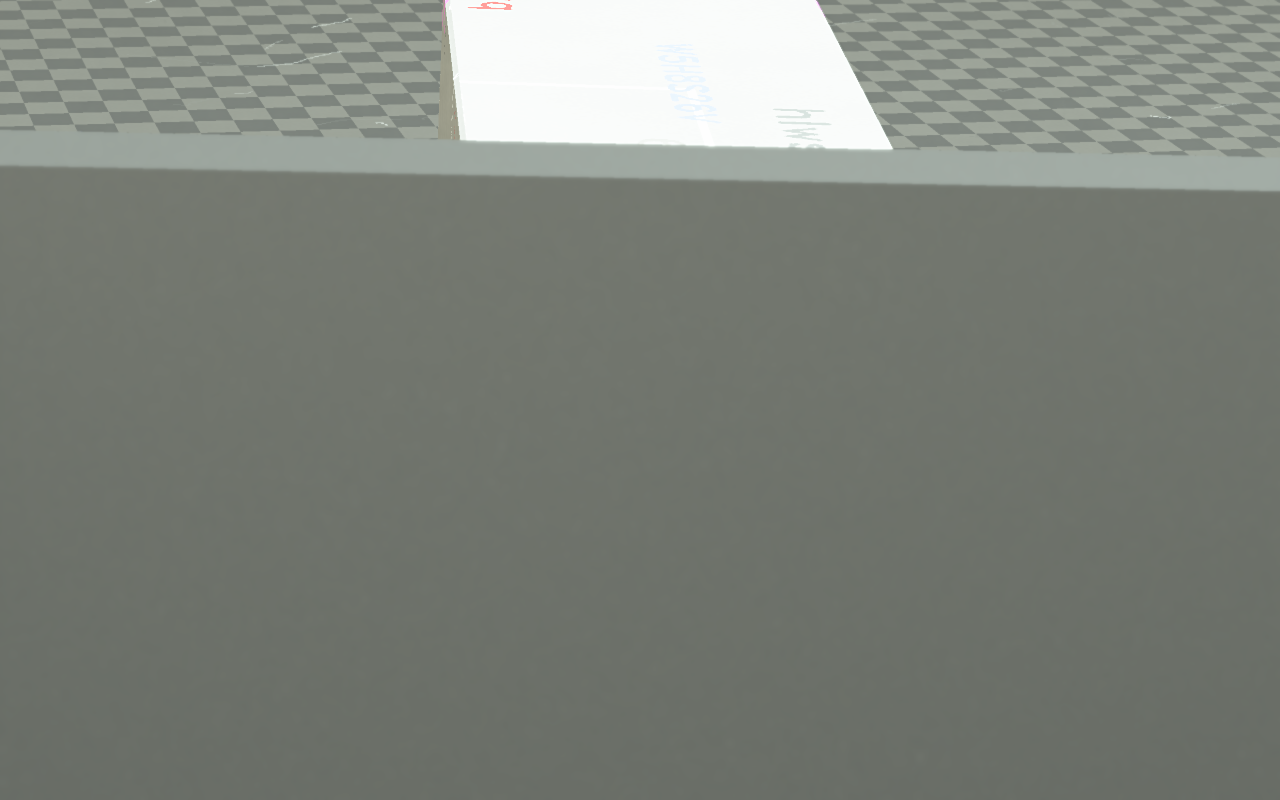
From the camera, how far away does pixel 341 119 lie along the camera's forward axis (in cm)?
73.7

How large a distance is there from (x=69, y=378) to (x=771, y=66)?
0.247m

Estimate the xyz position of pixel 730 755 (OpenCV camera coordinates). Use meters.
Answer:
(0.009, 0.036, 0.333)

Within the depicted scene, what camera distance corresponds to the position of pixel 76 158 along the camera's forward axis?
30.5cm

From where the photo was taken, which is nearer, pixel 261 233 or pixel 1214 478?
pixel 261 233

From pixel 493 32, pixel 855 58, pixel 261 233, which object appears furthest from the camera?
pixel 855 58

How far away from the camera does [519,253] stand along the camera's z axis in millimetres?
311

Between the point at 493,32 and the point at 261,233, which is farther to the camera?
the point at 493,32

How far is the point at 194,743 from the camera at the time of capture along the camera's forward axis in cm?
32.5

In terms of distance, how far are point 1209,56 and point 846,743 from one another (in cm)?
52.7

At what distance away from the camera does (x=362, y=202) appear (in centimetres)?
30.7

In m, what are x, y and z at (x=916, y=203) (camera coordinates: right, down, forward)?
(0.026, -0.019, 0.314)

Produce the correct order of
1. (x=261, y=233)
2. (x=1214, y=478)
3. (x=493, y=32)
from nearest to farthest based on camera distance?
1. (x=261, y=233)
2. (x=1214, y=478)
3. (x=493, y=32)

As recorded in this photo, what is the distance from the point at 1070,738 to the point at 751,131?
18.5 centimetres

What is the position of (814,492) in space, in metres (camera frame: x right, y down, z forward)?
(0.017, 0.009, 0.324)

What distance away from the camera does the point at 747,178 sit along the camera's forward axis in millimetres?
312

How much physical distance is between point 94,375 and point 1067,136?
1.560 ft

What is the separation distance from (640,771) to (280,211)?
0.226ft

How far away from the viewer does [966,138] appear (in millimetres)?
752

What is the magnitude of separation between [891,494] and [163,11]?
519mm

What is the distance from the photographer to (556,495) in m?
0.320

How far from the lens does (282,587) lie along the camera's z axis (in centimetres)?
32.0
